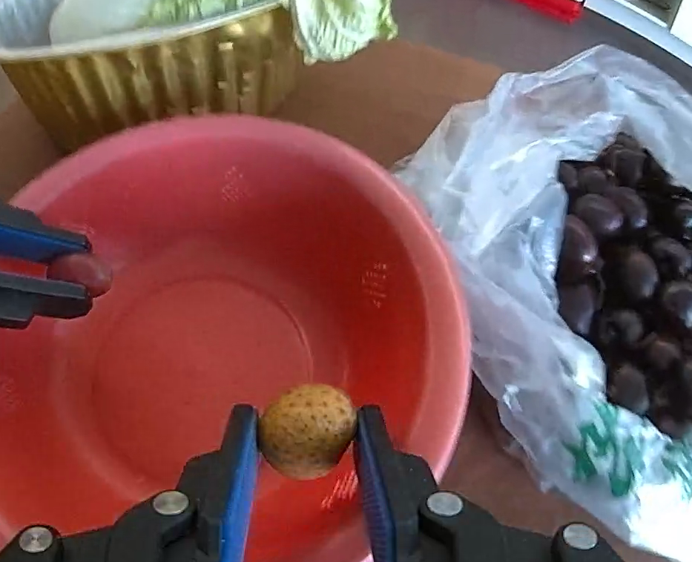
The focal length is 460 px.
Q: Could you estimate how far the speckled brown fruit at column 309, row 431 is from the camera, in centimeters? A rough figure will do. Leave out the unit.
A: 11
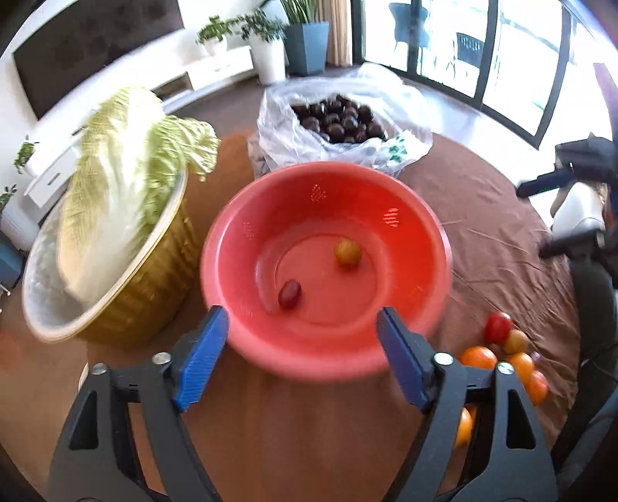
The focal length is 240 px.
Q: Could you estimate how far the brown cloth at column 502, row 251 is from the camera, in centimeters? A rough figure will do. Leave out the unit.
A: 22
